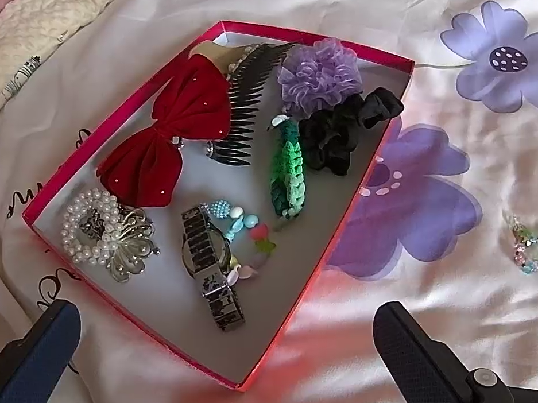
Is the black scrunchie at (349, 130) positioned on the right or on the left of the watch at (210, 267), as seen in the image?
right
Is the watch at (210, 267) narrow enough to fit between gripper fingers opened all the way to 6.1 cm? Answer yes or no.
Yes.
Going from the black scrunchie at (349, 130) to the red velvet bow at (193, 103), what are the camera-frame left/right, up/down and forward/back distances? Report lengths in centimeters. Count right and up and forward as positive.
-10.2, +2.7, +4.3
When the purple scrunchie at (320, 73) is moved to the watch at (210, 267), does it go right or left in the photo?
left
